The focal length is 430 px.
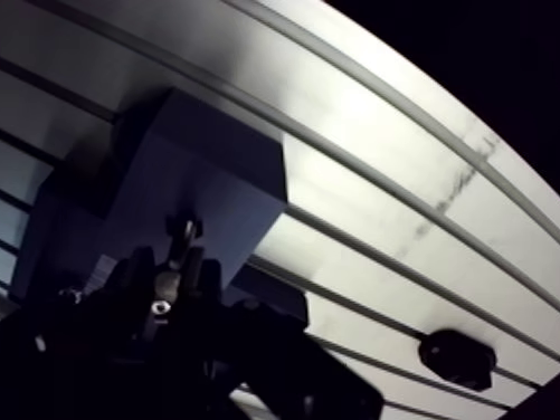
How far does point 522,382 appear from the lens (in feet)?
1.413

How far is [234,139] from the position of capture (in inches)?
8.88

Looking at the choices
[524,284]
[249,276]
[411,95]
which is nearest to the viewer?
[411,95]

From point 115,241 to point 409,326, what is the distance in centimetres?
27.2

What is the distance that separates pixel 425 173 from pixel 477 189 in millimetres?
45

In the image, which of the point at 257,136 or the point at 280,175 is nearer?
the point at 280,175

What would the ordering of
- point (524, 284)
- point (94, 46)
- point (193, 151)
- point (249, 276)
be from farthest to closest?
point (524, 284) > point (249, 276) > point (94, 46) > point (193, 151)

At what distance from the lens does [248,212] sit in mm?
206

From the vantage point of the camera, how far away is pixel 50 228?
257 mm

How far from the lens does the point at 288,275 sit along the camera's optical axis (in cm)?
32.2

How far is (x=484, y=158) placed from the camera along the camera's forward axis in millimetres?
269

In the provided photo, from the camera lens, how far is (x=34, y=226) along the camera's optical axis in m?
0.251

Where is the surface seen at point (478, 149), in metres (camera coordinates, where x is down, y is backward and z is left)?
(-0.041, -0.265, -0.135)

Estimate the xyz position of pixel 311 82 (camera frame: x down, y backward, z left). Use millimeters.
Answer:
(-74, -241, -19)

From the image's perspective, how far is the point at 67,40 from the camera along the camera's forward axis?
0.718ft

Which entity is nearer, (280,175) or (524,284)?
(280,175)

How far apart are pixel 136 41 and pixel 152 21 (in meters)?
0.019

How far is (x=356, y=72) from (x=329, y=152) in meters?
0.056

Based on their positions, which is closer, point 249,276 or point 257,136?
point 257,136

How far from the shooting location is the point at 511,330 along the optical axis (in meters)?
0.378

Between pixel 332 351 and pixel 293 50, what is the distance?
0.265 m

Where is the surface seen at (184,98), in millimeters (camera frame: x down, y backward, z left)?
(-63, -232, 53)

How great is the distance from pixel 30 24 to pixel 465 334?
1.411ft
